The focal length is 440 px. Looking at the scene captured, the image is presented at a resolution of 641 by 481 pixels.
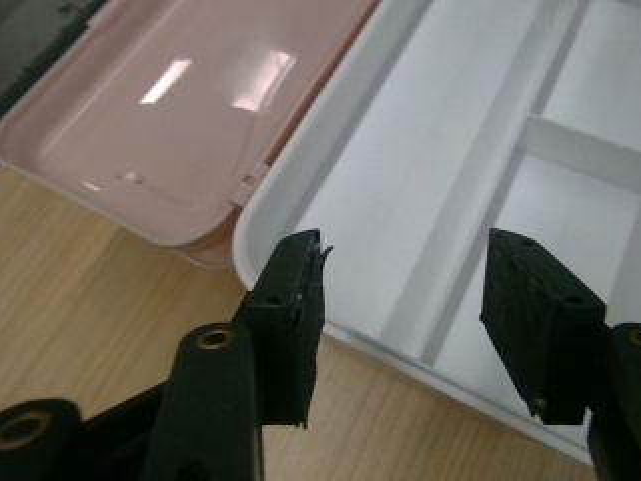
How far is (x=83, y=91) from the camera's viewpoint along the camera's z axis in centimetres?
26.2

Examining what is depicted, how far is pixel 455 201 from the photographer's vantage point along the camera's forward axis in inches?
7.24

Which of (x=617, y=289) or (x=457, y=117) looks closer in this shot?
(x=617, y=289)

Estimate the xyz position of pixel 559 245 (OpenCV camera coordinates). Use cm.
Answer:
(10.1, 0.2, 17.5)

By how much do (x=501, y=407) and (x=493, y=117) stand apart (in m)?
0.13

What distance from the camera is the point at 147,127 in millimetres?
247

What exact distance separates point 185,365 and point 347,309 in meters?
0.11

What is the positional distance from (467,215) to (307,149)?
7.4cm

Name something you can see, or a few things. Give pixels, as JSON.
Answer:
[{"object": "tray", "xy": [493, 189]}]

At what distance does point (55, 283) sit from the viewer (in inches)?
12.55

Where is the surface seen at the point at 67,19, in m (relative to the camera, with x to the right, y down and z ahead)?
(-0.735, -0.646, 1.330)

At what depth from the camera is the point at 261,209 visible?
17.1cm

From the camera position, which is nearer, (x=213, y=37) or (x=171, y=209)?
(x=171, y=209)

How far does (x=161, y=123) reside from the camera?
0.809 ft

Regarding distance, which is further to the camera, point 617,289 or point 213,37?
point 213,37

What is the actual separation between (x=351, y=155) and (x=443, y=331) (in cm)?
8.8

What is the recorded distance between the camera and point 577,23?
0.21 meters

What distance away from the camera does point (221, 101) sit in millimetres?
245
